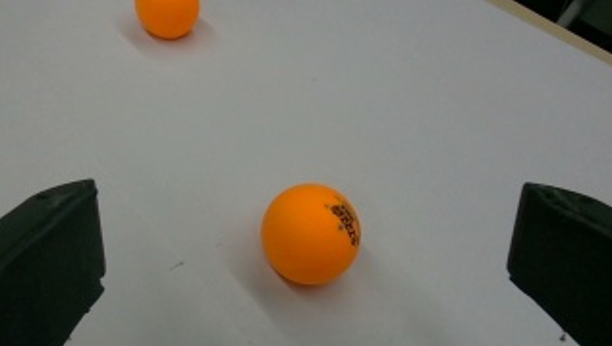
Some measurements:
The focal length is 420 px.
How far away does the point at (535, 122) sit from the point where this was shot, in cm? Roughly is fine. 30
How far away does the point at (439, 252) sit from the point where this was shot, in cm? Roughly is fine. 21
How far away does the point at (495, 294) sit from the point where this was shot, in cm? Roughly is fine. 20
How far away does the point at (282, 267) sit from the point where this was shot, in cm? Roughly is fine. 16
